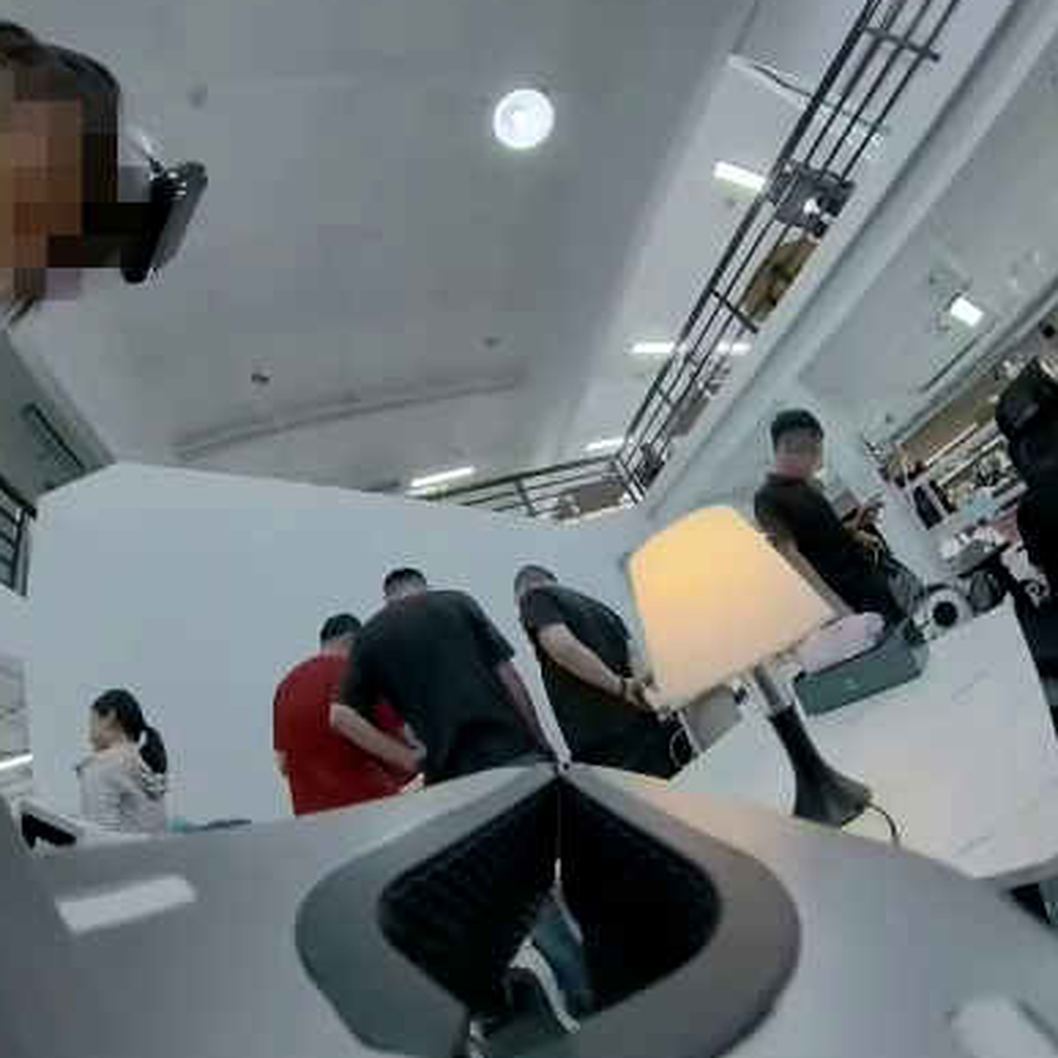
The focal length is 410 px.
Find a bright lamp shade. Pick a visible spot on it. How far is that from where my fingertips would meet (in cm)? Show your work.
Where the fingertips would meet: at (545, 759), depth: about 10.7 cm
Bright lamp shade: at (723, 605), depth: about 38.0 cm
Ahead = object depth - fingertip depth = 38.0 - 10.7 = 27.3 cm
Right of the fingertips: about 15.1 cm
Down from the fingertips: about -1.4 cm
Straight-line distance = sqrt(ahead^2 + right^2 + down^2) = sqrt(27.3^2 + 15.1^2 + (-1.4)^2) = 31.2 cm
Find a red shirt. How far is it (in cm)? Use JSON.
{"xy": [326, 772], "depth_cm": 127.0}
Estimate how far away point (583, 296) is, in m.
4.624
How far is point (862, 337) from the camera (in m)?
2.735
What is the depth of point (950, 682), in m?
0.468
